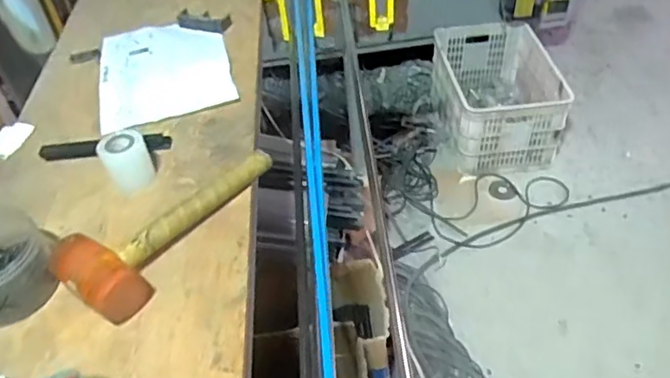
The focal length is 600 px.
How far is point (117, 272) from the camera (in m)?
0.70
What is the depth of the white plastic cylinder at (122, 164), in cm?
80.2
